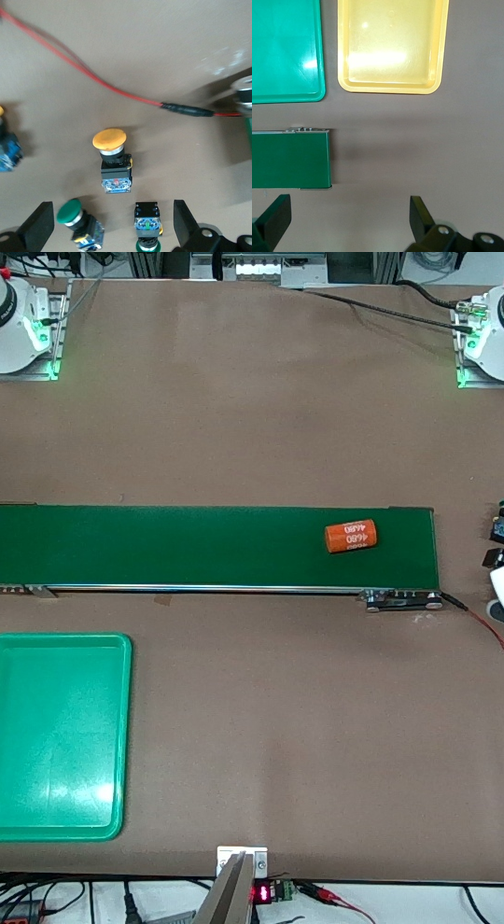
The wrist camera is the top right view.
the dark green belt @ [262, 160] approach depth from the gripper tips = 35.1 centimetres
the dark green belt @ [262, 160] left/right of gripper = Left
